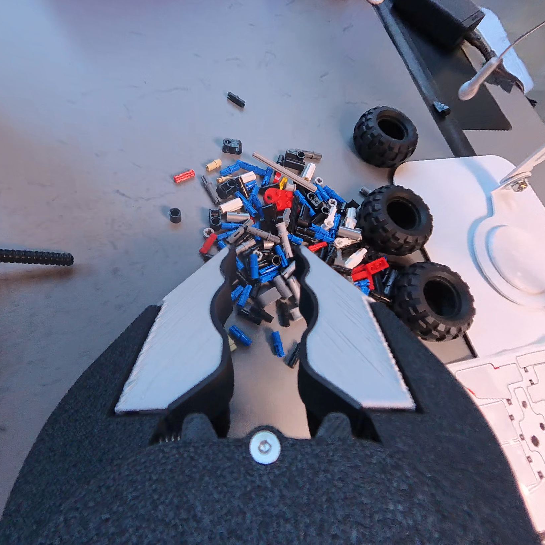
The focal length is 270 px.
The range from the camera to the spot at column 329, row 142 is 245 mm.
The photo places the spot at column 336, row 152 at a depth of 242 mm.
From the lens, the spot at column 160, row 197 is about 185 mm away.
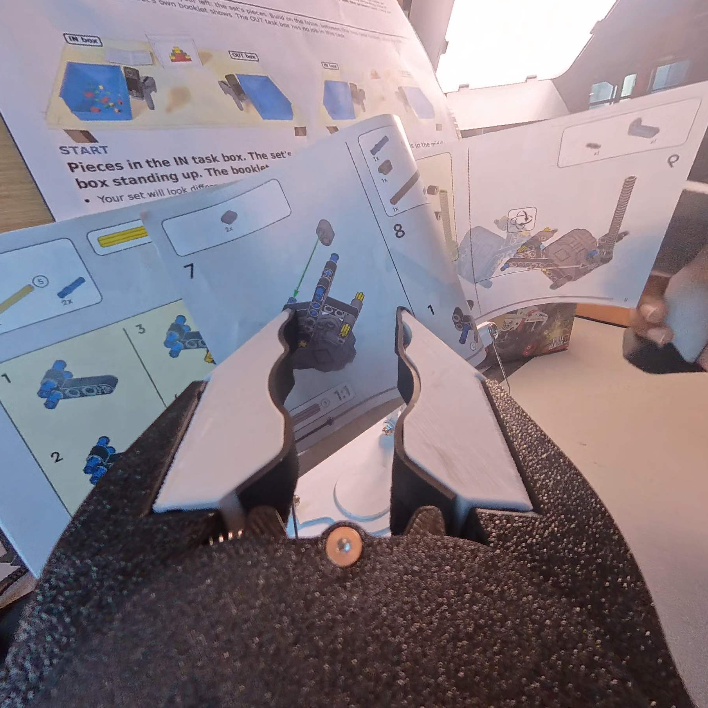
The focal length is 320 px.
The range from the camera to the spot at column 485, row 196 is 199 mm.
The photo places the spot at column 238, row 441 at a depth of 75 mm.
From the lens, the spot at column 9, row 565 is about 291 mm away.
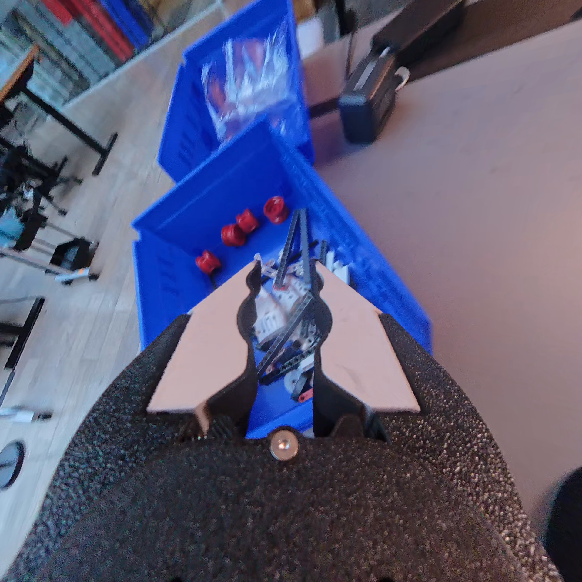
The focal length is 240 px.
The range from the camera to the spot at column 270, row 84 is 377 mm.
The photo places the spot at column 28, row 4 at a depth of 3066 mm.
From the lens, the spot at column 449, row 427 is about 59 mm away.
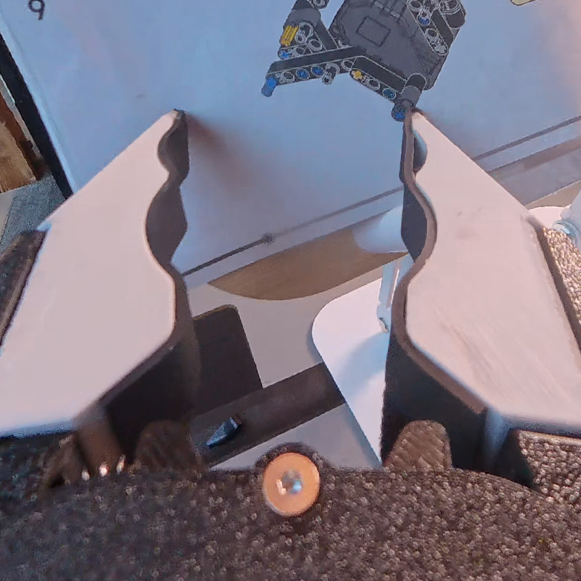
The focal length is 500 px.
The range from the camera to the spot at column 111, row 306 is 80 mm.
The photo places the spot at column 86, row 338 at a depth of 76 mm.
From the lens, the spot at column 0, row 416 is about 69 mm away.
